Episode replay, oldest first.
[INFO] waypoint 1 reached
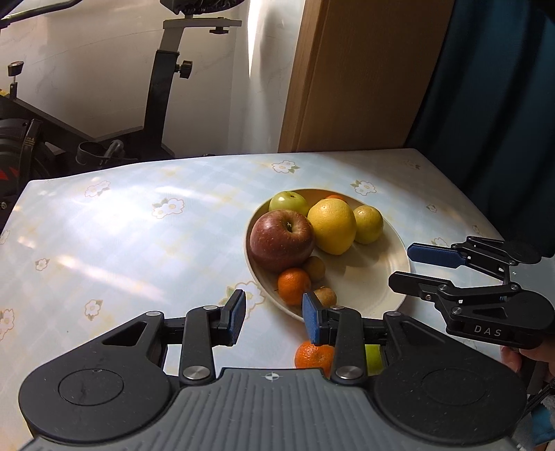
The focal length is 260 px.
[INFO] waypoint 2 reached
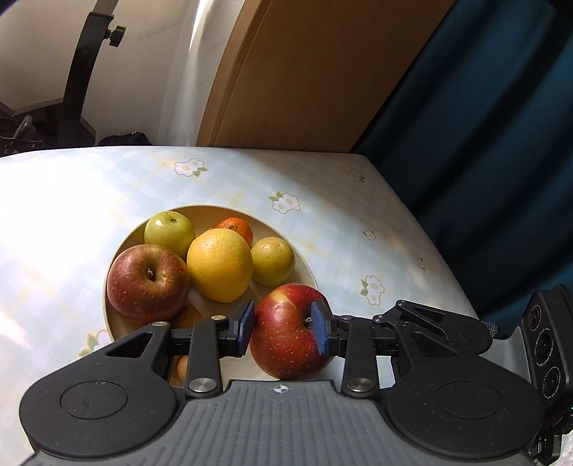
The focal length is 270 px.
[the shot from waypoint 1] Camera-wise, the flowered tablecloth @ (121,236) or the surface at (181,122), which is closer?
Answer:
flowered tablecloth @ (121,236)
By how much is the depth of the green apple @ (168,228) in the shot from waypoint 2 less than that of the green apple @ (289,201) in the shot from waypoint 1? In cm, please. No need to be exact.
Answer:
8
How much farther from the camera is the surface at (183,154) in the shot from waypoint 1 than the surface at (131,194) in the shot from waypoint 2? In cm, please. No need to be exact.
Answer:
77
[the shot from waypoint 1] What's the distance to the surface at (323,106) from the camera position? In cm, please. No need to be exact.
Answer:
43
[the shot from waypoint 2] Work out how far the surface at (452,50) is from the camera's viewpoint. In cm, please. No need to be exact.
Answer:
33
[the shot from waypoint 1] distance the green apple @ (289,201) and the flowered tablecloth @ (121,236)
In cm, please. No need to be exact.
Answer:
21
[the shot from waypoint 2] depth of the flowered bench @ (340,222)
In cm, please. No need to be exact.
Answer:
38
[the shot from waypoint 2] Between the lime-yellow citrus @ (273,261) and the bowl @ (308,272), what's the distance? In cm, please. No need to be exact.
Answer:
5
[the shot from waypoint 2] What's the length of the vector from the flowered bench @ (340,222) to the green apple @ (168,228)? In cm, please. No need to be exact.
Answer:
25
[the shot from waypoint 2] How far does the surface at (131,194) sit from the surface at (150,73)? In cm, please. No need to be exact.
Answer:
73
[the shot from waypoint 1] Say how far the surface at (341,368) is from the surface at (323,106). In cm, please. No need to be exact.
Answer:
46
